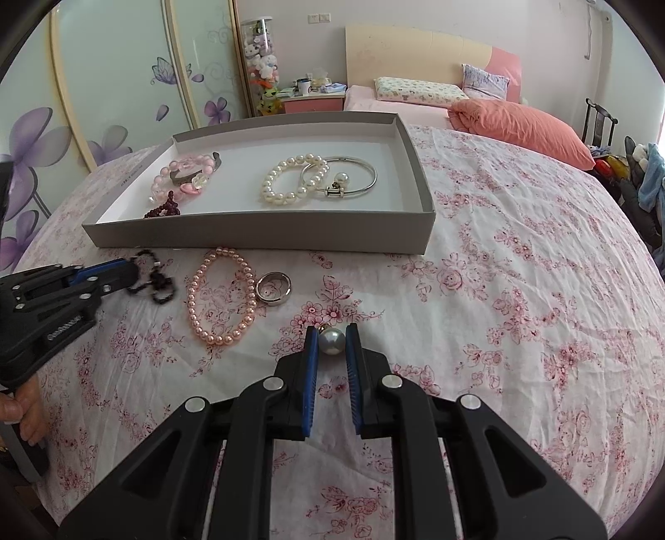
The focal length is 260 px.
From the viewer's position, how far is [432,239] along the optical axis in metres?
0.173

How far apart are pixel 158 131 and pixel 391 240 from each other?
1.486 meters

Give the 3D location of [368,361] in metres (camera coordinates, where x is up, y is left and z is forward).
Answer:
(-0.035, -0.014, 0.092)

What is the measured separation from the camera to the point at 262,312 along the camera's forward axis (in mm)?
143

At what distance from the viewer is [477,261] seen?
0.158 m

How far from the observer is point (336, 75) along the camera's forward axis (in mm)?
1657

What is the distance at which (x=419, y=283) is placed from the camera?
150 mm

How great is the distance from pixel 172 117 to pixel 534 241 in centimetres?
165.5

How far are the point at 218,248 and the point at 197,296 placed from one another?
3.8 cm

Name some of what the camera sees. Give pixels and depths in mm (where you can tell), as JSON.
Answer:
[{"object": "flowered bedspread", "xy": [520, 257], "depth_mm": 158}, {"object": "grey tray", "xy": [258, 238], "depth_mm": 163}, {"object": "silver ring", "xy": [273, 288]}, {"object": "pearl earring", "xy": [331, 341], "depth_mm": 120}, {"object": "white pearl bracelet", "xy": [291, 182]}, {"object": "silver bangle", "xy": [353, 180]}]

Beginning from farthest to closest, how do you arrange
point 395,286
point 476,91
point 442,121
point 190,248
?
point 476,91, point 442,121, point 190,248, point 395,286

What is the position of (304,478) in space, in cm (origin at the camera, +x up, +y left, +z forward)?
(-9.3, 1.2, 8.6)

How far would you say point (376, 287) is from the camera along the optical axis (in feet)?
0.492

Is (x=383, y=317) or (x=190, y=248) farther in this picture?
(x=190, y=248)

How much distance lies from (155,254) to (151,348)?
3.55 inches

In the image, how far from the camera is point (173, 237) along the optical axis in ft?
0.555

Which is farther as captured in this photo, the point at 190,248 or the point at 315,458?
the point at 190,248

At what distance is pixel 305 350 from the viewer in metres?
0.101
